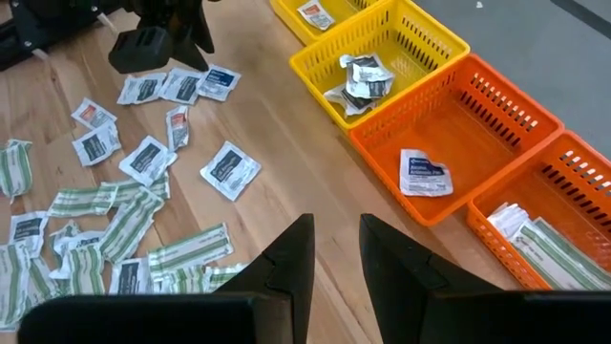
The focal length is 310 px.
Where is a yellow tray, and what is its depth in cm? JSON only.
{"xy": [393, 30], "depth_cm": 37.8}
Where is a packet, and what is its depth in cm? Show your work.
Position in the image: (232, 170)
Opposite edges: (216, 187), (244, 153)
Span in pixels = √((244 - 216)² + (187 - 153)²) = 44 px
Physical span ≈ 5.1 cm
Distance = focal length × physical span / span in pixels = 310 × 5.1 / 44 = 35.9 cm
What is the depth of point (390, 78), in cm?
35.6
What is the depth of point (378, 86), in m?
0.349
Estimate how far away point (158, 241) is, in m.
0.333
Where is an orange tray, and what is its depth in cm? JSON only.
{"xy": [465, 118], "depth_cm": 33.6}
